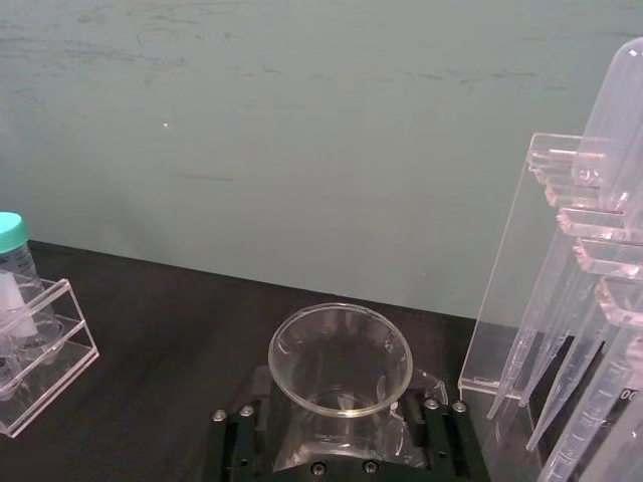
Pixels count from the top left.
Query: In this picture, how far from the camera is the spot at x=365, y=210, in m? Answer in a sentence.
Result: Along the camera's viewing axis, the spot at x=365, y=210 is 0.635 meters out.
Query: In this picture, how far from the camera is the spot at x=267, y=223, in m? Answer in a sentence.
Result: Along the camera's viewing axis, the spot at x=267, y=223 is 0.702 meters out.
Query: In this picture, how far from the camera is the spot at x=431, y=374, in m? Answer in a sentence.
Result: Along the camera's viewing axis, the spot at x=431, y=374 is 0.298 meters out.
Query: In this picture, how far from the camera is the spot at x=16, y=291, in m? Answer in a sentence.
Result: Along the camera's viewing axis, the spot at x=16, y=291 is 0.251 meters out.
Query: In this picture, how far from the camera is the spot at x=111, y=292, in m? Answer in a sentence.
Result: Along the camera's viewing axis, the spot at x=111, y=292 is 0.374 meters out.
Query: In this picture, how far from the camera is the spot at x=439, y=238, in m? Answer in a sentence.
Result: Along the camera's viewing axis, the spot at x=439, y=238 is 0.628 meters out.
